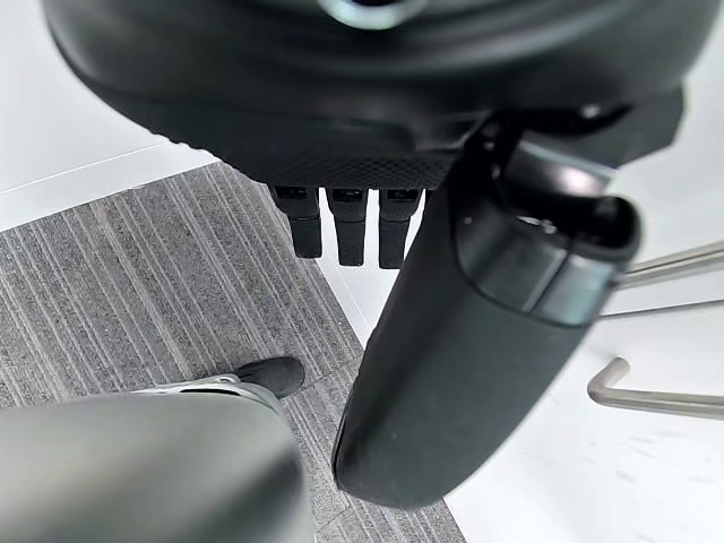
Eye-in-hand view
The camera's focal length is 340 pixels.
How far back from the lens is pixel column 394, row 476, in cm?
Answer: Somewhere near 7.9 centimetres.
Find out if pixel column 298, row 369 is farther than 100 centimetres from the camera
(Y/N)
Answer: N
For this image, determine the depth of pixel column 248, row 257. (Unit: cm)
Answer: 61.9 centimetres or so.
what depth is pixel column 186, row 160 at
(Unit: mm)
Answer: 568 millimetres from the camera.
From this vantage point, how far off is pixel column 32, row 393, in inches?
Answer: Its depth is about 19.5 inches.
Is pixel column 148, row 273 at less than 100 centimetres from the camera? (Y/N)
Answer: Y
